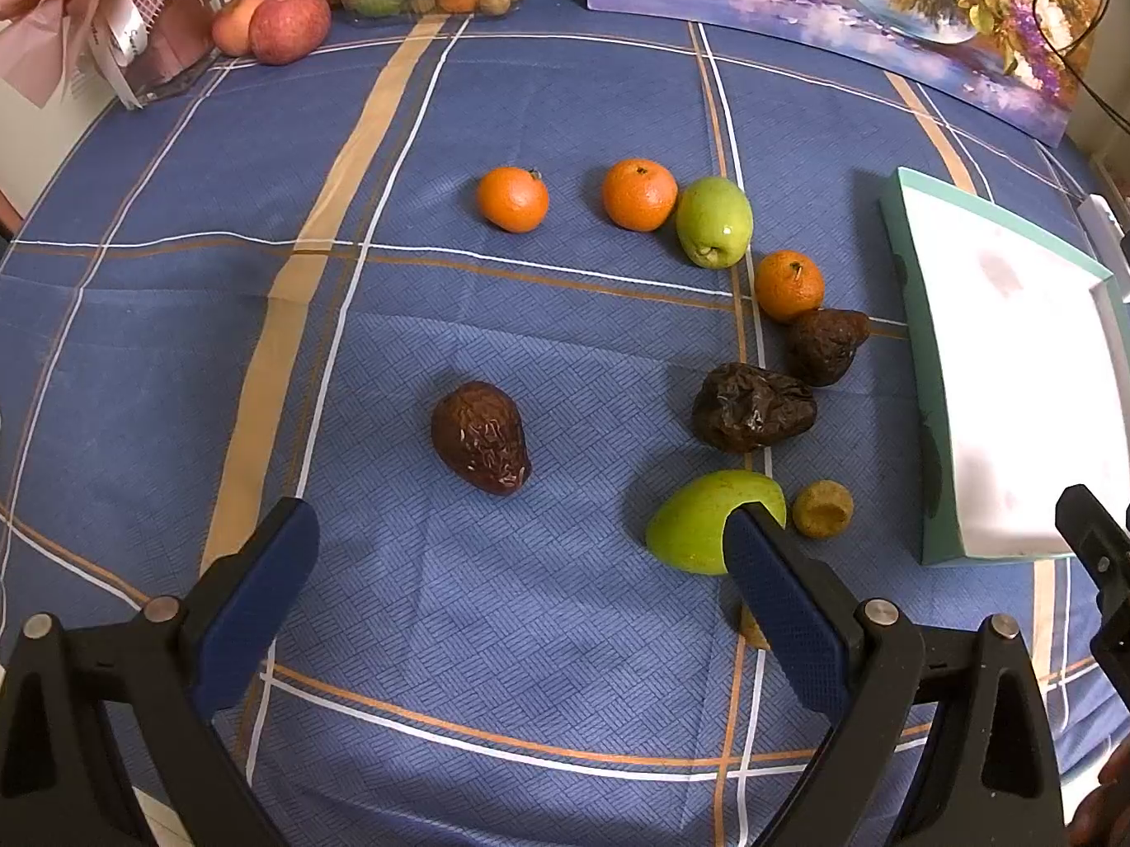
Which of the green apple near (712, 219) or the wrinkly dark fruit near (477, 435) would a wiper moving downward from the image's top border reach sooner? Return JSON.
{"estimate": "the green apple"}
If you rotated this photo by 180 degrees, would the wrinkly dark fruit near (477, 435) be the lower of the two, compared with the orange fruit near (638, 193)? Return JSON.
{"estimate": "no"}
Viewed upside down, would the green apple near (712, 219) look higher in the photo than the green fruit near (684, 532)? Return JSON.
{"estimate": "no"}
